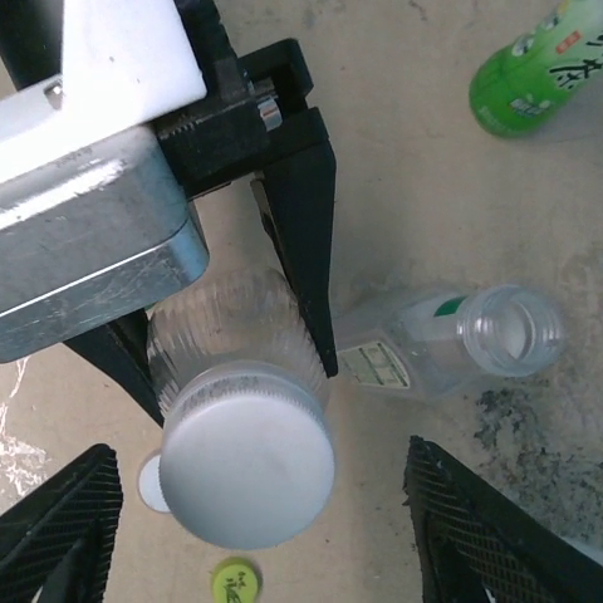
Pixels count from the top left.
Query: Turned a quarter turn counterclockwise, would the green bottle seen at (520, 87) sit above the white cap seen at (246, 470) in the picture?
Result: Yes.
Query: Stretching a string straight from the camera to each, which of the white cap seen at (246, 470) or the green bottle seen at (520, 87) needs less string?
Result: The white cap.
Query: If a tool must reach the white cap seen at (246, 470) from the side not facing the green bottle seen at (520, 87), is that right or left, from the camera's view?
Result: Left.
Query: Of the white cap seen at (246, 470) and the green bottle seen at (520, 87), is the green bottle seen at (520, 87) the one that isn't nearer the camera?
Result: Yes.
